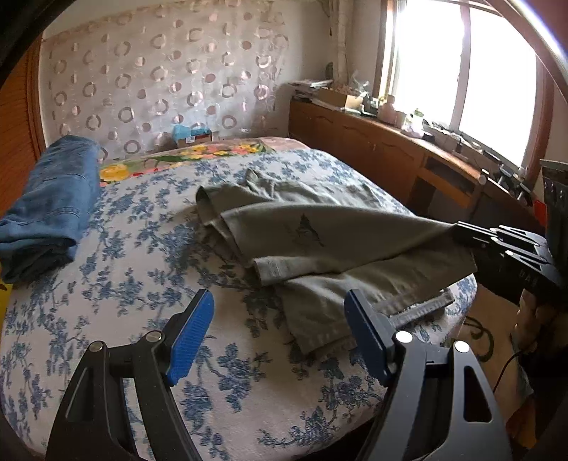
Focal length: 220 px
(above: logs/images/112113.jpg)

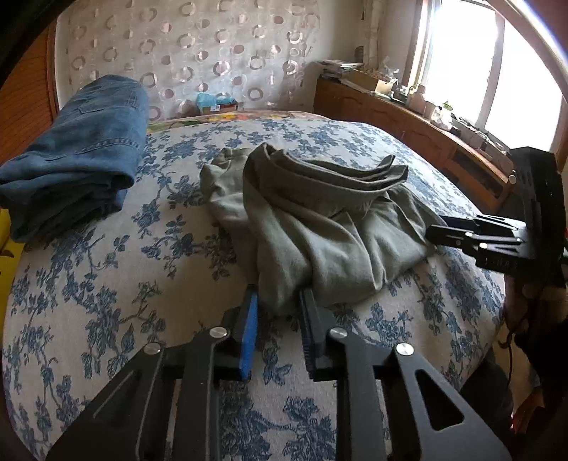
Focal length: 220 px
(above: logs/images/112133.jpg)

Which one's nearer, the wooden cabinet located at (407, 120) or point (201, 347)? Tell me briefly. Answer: Point (201, 347) is nearer the lens.
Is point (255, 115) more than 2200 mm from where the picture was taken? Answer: no
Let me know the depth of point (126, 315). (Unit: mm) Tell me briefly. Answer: 109 mm, roughly.
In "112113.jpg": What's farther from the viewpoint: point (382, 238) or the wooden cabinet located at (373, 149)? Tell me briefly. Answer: Probably the wooden cabinet located at (373, 149).
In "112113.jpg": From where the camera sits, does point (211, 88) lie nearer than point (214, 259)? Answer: no
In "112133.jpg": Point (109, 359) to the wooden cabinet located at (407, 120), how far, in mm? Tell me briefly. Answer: The distance is about 1637 mm.
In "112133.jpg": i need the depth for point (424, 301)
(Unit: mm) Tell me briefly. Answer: About 141 mm from the camera.
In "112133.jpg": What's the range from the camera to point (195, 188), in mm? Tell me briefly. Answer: That's 201 mm.
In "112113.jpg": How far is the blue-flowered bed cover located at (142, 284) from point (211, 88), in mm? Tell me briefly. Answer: My estimate is 1891 mm.
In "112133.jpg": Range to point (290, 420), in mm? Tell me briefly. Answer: It's roughly 83 mm from the lens.
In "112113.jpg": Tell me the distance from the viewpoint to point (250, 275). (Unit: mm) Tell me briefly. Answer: Around 209 mm.
